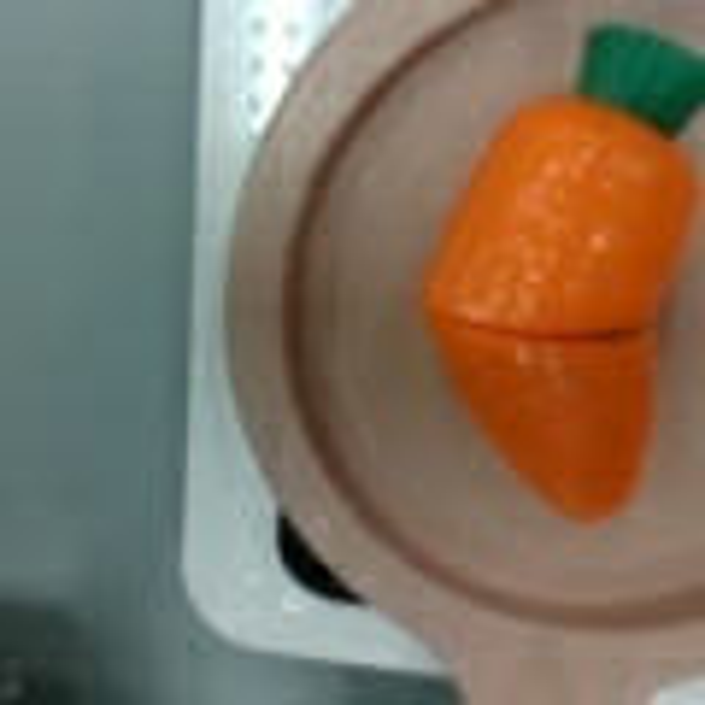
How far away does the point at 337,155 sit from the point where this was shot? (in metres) I'd estimate 0.150 metres.
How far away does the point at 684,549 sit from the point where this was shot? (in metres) I'd estimate 0.166 metres.
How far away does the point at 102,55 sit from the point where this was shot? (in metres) I'd estimate 0.198 metres.
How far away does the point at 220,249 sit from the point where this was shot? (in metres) I'd estimate 0.172 metres.
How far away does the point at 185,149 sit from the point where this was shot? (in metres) I'd estimate 0.198 metres.
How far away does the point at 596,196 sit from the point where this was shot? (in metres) I'd estimate 0.124 metres.
